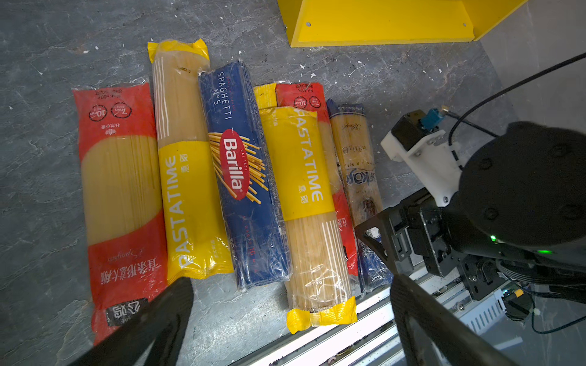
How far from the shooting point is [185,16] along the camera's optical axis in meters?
0.344

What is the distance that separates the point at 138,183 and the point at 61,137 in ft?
0.414

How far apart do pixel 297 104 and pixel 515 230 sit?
27.3 centimetres

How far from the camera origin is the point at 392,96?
1.360 ft

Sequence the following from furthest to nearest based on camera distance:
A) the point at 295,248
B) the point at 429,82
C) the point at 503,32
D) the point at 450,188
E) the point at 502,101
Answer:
the point at 503,32, the point at 502,101, the point at 429,82, the point at 295,248, the point at 450,188

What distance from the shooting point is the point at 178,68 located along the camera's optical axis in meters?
0.280

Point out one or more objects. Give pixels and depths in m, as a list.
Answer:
- red bag (120, 190): 0.237 m
- yellow Pastatime bag (186, 190): 0.252 m
- dark blue Barilla pack (244, 177): 0.237 m

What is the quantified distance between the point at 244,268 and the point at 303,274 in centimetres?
7.2

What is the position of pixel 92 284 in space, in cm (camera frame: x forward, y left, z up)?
(22.3, 21.7, -11.3)

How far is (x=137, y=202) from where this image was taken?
0.239 metres

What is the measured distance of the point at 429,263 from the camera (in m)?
0.194

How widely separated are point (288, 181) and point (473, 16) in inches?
25.35

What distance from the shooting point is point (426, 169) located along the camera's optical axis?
8.20 inches

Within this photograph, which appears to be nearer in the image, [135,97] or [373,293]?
[135,97]

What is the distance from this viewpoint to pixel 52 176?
25.1cm

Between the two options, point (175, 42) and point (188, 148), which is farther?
point (175, 42)

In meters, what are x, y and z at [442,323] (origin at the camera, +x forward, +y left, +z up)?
(0.065, -0.048, -0.045)

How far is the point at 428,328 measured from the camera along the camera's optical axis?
7.1 centimetres
